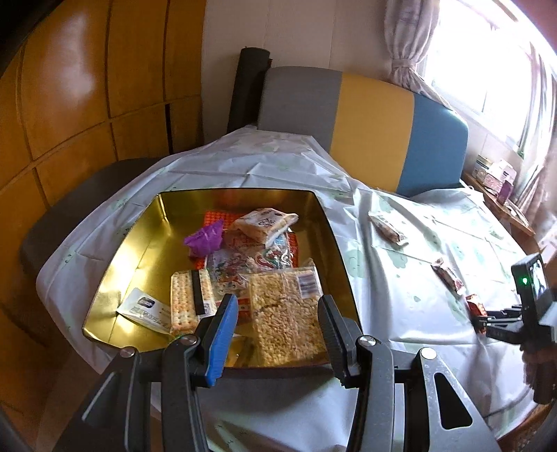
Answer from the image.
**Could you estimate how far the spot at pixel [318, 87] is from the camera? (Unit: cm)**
79.6 cm, roughly.

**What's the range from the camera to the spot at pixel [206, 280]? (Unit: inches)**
Around 9.1 in.

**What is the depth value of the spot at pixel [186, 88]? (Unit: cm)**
Its depth is about 93.4 cm.

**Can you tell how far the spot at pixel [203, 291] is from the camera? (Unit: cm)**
21.5 cm, roughly.

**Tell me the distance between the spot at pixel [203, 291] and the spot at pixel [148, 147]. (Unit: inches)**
Close to 39.0 in.

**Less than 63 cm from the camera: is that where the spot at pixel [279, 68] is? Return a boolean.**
False

